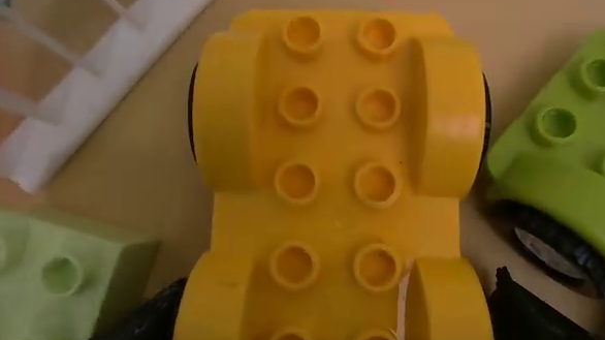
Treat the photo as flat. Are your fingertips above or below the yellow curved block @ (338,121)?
below
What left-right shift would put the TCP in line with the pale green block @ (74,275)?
left 5.4 cm
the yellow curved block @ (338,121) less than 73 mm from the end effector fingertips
yes
